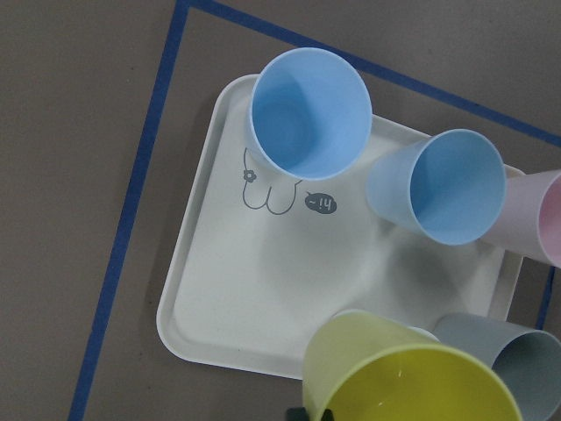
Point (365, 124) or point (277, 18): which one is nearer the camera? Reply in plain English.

Looks like point (365, 124).

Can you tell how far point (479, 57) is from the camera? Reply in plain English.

Roughly 367mm.

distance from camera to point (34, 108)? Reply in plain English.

It's roughly 277mm from the lens.

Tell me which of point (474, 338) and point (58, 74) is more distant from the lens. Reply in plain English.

I think point (474, 338).

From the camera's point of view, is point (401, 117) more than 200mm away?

Yes

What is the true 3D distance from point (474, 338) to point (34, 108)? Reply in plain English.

About 366mm apart.

